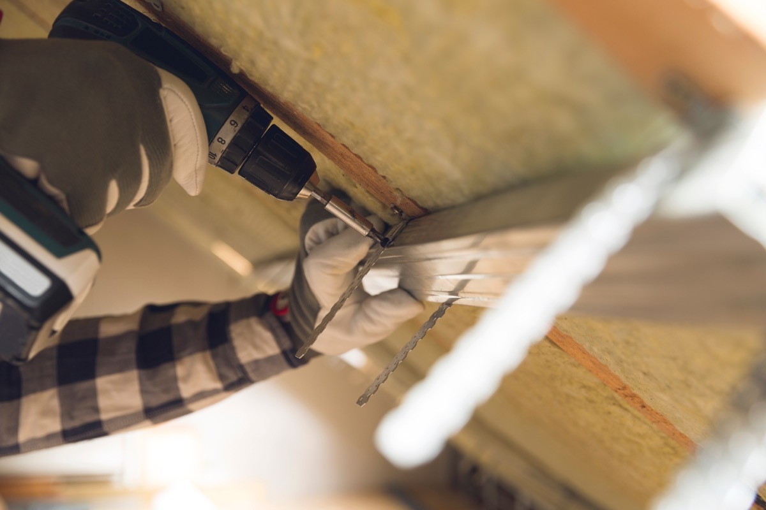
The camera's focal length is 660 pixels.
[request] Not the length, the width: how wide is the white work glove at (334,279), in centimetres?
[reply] Approximately 12.0 cm
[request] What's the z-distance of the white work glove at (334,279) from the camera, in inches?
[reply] Approximately 20.2 in
